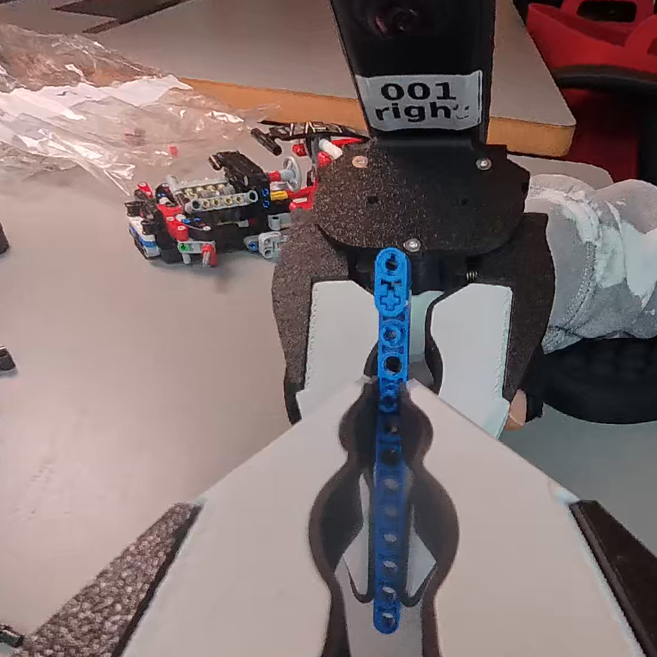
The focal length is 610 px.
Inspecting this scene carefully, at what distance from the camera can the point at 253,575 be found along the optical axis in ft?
0.262

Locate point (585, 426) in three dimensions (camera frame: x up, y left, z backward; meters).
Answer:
(-0.053, -0.140, -0.310)

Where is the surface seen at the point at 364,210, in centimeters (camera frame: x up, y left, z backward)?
(3.8, -1.4, -21.9)

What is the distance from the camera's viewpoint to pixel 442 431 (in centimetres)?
11.2

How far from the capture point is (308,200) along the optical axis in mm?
486

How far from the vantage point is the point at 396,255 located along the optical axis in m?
0.148

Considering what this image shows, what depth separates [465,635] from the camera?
0.221 feet

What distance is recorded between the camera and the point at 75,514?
0.847 ft

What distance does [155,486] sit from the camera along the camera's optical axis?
27.1 centimetres

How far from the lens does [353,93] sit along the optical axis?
727 millimetres

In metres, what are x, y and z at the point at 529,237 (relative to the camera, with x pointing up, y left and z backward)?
(0.029, -0.068, -0.206)

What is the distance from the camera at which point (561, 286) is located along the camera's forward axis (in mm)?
305
